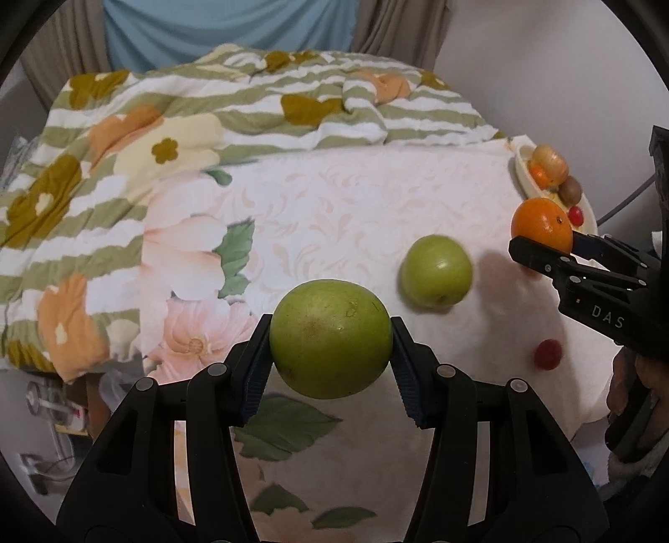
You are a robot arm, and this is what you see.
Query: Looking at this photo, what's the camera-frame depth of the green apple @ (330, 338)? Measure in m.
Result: Depth: 0.083 meters.
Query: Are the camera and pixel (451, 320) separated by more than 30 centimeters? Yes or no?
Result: no
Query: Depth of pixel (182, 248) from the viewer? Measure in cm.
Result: Somewhere near 18.6 centimeters.
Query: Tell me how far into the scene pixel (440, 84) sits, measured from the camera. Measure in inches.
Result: Estimated at 34.3 inches.
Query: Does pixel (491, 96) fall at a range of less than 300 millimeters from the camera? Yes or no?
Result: no
